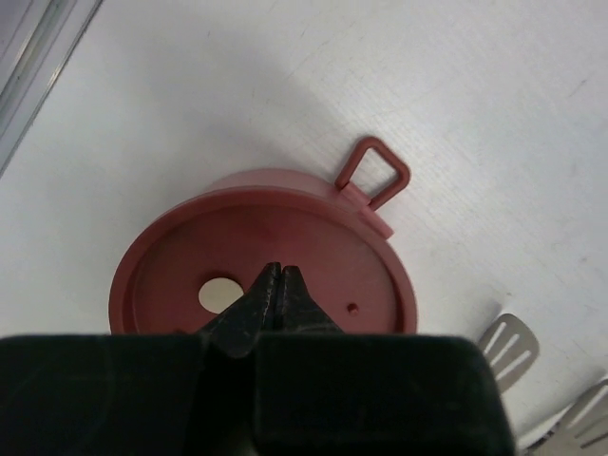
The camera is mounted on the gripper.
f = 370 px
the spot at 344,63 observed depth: 8 in.
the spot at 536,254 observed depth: 10 in.
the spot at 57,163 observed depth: 9 in.
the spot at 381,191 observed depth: 9 in.
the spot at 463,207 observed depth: 9 in.
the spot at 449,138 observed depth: 9 in.
